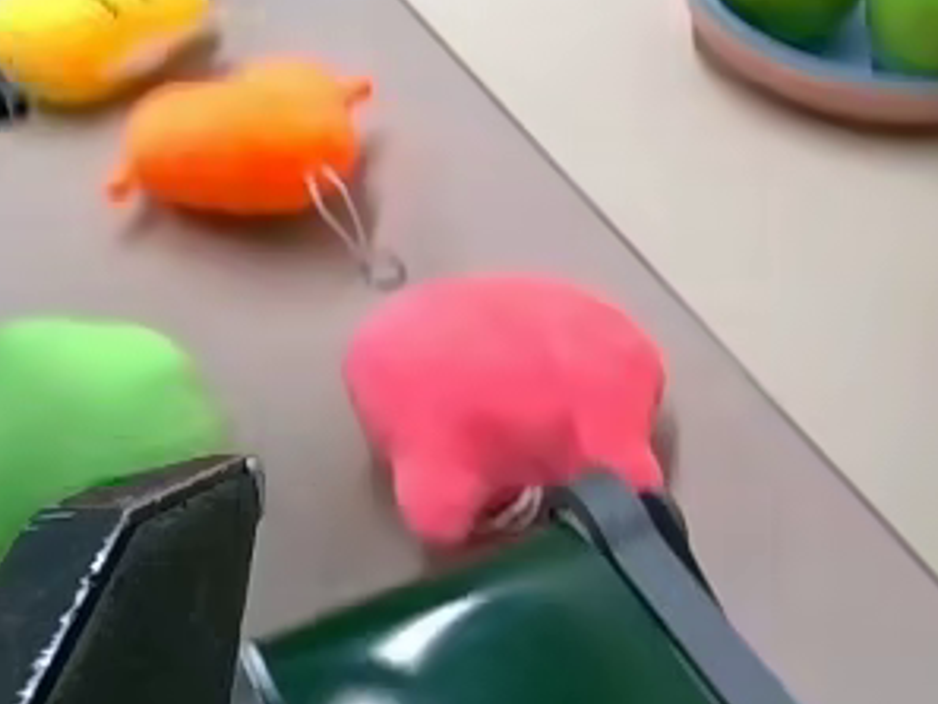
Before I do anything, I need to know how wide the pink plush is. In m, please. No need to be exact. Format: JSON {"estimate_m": 0.09}
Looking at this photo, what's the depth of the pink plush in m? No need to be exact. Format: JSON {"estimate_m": 0.34}
